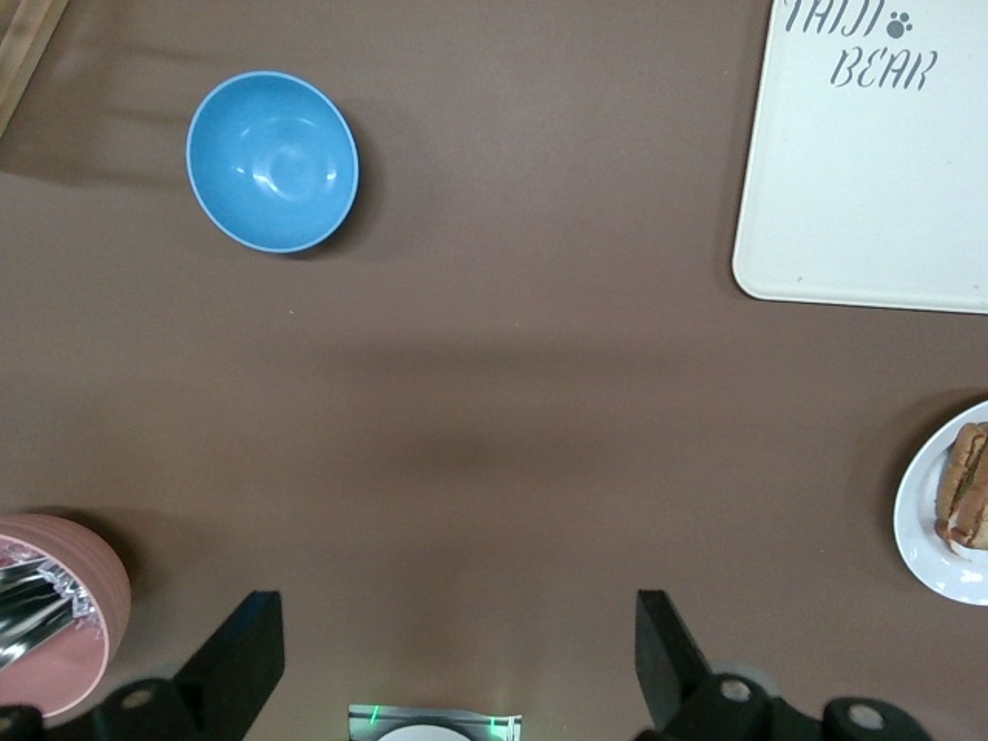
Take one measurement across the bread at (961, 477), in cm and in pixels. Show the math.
Physical size ~ 10.5 cm
Opposite edges: (961, 429), (961, 545)
Size in pixels = 545 - 429 = 116 px
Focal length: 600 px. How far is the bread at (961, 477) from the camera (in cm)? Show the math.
Depth = focal length * physical size / size in pixels = 600 * 10.5 / 116 = 54.3 cm
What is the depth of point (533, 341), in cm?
55.5
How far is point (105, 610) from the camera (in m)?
0.535
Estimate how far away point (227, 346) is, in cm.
56.0
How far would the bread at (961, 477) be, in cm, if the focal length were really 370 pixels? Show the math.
Depth = focal length * physical size / size in pixels = 370 * 10.5 / 116 = 33.5 cm
